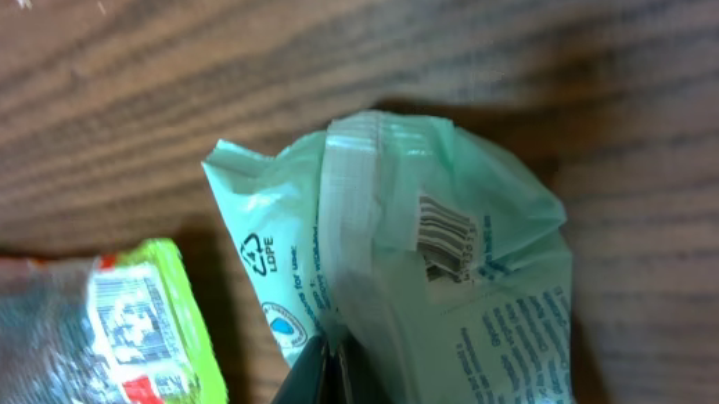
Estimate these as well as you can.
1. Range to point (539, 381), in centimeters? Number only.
10.3
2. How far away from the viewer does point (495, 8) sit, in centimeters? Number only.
10.1
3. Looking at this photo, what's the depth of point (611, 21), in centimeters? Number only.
9.5
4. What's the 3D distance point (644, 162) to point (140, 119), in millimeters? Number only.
139
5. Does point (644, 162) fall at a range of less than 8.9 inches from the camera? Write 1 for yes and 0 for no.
1
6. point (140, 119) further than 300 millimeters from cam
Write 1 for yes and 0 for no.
0
